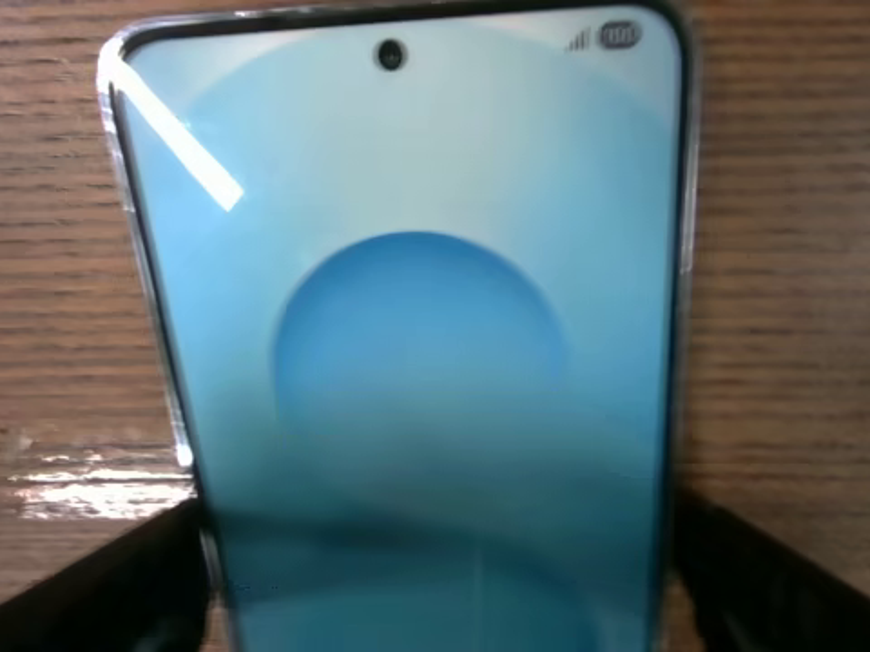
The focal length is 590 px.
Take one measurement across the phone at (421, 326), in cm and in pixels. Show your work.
Physical size ≈ 7.1 cm
Edge pixels: (158, 326), (676, 326)
Size in the image = 676 - 158 = 518 px
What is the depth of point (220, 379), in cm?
8.1
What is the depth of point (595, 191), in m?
0.074
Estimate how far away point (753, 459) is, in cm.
9.6
